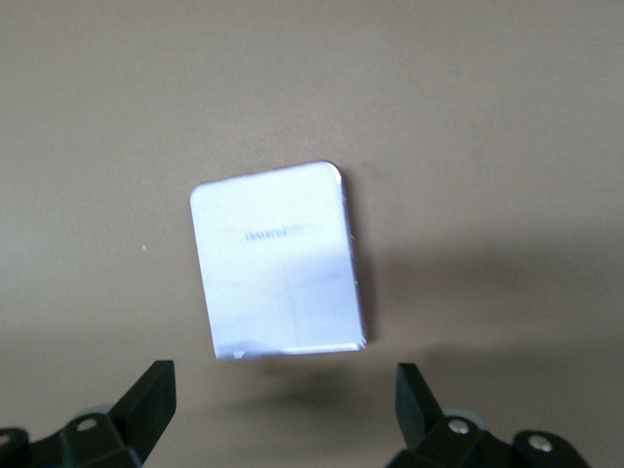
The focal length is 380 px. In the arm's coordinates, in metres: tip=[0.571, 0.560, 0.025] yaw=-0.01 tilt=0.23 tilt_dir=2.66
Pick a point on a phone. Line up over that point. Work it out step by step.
Phone: at (274, 236)
Spot straight below the gripper: (303, 353)
Offset right in the image ≈ -0.010 m
Offset up in the image ≈ 0.060 m
Image right, in the arm's axes = (cos(yaw), sin(yaw)) = (cos(-0.01), sin(-0.01)) = (1.000, -0.010)
Image up, in the arm's axes = (-sin(yaw), cos(yaw)) = (0.010, 1.000)
Move = offset right · image right + offset up · image up = -0.010 · (1.000, -0.010) + 0.060 · (0.010, 1.000) = (-0.009, 0.060) m
Goal = tip + move = (0.571, 0.560) + (-0.009, 0.060) = (0.562, 0.620) m
Distance to move = √((-0.009)² + 0.060²) = 0.061 m
Lined up before the move (within 0.02 m)? 0.061 ≥ 0.02, so no
